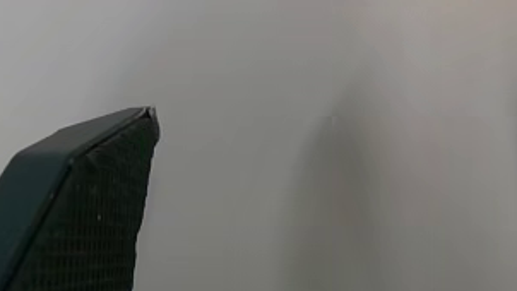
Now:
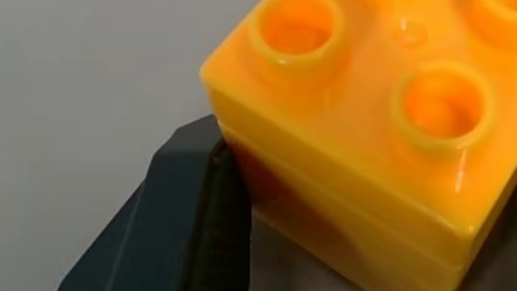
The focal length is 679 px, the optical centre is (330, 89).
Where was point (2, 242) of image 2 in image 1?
out of view
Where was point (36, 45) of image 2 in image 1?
out of view
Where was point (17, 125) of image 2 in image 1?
out of view
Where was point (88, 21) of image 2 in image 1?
out of view
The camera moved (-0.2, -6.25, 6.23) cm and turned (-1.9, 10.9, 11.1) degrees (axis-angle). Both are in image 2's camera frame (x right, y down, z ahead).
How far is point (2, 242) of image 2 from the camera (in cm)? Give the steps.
Match in image 1: out of view, so can't triangulate
Estimated depth: about 9.7 cm
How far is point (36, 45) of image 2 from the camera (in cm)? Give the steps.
Match in image 1: out of view, so can't triangulate
Estimated depth: about 11.4 cm
